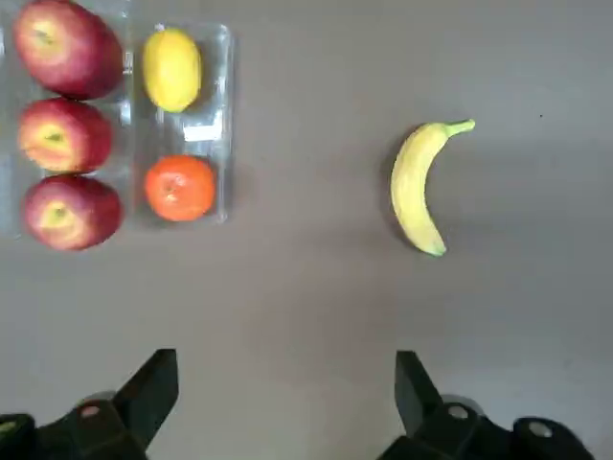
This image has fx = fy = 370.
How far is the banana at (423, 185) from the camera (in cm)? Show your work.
True size ~ 14.8 cm
Opposite edges: (411, 242), (438, 123)
Apparent size = sqrt((438 - 411)**2 + (242 - 123)**2) = 122 px
Distance from the camera = focal length * true size / apparent size = 370 * 14.8 / 122 = 44.9 cm
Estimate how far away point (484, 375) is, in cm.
54.2
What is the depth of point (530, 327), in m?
0.522
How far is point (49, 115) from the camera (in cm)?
32.1
